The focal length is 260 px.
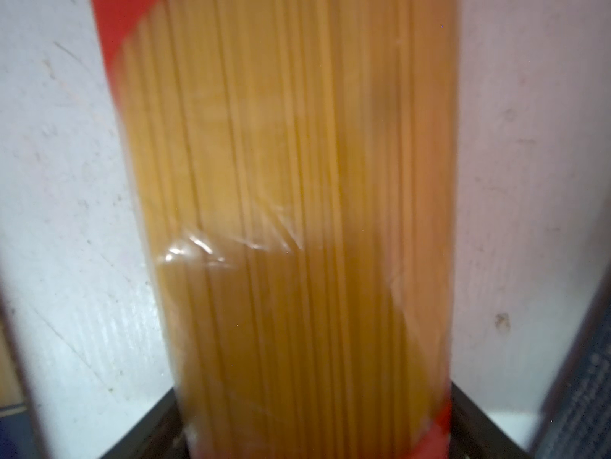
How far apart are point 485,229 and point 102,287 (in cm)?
13.5

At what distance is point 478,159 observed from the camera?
7.9 cm

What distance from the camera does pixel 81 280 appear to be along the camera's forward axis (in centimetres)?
9.4

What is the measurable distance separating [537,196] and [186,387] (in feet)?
0.38

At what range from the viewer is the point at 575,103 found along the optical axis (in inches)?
2.92

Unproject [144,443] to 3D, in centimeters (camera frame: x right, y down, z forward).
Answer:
(-3.8, 4.8, 6.2)

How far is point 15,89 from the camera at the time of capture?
8.0cm

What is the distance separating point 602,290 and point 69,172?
182mm

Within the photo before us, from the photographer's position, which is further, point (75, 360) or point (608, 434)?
point (75, 360)

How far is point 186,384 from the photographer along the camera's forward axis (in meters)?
0.06

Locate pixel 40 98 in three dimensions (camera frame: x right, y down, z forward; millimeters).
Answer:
(-82, -38, 80)

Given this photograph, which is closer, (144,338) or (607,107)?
(607,107)

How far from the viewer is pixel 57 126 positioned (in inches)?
3.23

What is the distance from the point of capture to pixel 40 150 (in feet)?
0.28

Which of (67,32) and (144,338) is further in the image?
(144,338)

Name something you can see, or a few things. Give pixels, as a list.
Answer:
- red bag (293,199)

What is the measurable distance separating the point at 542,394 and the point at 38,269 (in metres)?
0.19

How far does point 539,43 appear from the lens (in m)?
0.07
